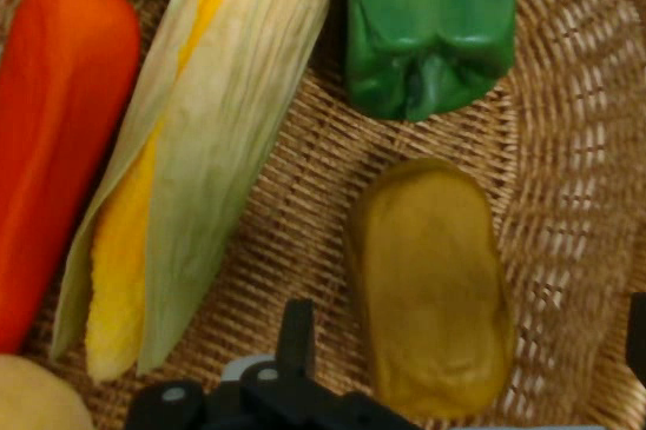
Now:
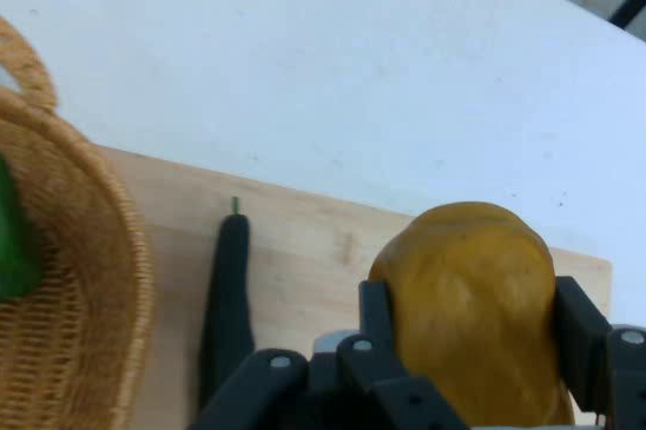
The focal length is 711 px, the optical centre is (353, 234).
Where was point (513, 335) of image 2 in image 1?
out of view
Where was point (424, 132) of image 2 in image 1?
out of view
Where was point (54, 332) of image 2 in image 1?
[478, 173]
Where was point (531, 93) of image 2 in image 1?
out of view
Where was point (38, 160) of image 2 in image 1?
out of view
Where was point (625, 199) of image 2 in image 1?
out of view
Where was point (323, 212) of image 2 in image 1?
out of view
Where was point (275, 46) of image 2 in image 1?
out of view
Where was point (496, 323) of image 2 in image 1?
out of view
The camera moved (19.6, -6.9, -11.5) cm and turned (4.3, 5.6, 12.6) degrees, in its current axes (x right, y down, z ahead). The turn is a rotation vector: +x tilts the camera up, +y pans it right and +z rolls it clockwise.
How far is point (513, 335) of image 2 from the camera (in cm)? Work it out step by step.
In image 1: out of view, so can't triangulate
Depth by eye ≈ 17.5 cm
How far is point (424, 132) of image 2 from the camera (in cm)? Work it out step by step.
In image 1: out of view, so can't triangulate
Depth by eye ≈ 53.4 cm
